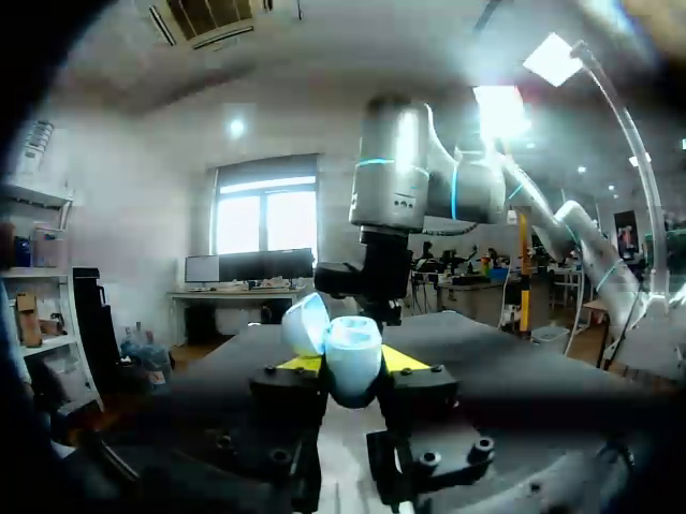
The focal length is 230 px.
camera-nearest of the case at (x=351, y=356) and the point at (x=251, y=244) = case at (x=351, y=356)
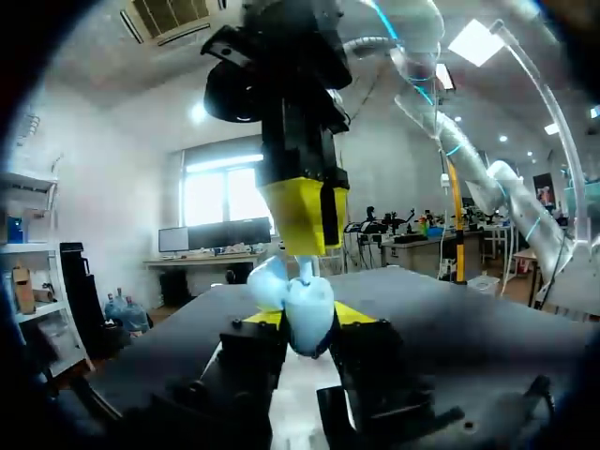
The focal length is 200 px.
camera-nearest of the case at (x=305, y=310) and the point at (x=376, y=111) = case at (x=305, y=310)
